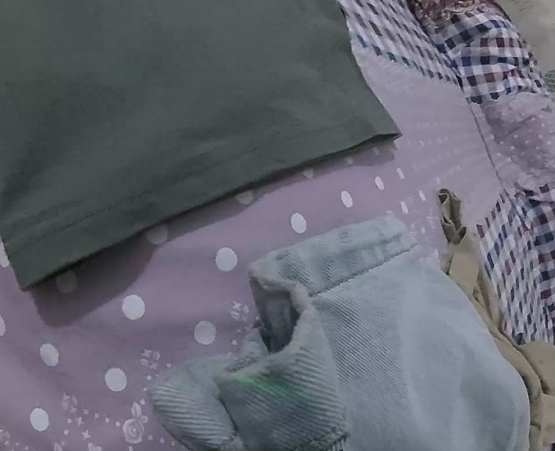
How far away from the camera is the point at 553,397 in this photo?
0.30m

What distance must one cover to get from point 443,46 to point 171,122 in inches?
30.99

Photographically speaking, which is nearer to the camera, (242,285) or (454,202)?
(242,285)

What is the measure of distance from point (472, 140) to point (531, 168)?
10.32 inches

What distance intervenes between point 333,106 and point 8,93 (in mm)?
176

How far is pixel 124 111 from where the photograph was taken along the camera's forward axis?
0.13 meters

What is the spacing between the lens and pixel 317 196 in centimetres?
18.7

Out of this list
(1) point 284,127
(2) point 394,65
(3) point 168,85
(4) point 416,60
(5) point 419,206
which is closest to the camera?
(3) point 168,85

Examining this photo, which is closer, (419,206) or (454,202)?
(419,206)

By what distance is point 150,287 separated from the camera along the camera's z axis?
0.440 feet

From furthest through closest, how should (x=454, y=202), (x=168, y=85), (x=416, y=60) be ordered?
(x=416, y=60)
(x=454, y=202)
(x=168, y=85)

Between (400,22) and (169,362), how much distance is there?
653mm

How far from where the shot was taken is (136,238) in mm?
135

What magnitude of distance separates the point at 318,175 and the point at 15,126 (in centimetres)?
15.1

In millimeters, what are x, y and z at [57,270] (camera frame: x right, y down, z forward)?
(-83, 13, 114)

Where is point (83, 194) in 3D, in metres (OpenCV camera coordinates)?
(-0.073, -0.015, 0.121)

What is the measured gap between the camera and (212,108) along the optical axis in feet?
0.52

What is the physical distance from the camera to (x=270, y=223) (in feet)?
0.54

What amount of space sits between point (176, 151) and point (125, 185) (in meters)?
0.03

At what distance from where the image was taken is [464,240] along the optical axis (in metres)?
0.28

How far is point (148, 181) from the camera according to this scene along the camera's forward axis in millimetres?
137

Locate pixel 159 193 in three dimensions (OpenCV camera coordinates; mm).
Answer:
(-48, -15, 139)

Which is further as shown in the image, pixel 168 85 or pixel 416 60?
pixel 416 60
